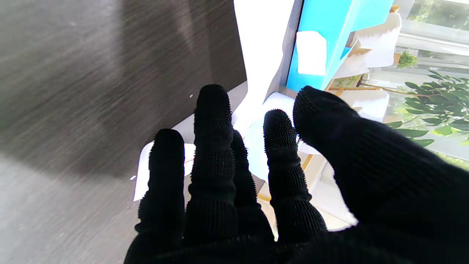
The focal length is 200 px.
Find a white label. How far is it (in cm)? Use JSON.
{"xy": [311, 53], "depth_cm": 28.1}
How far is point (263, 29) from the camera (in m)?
0.20
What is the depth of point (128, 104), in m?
0.11
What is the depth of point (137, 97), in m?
0.11
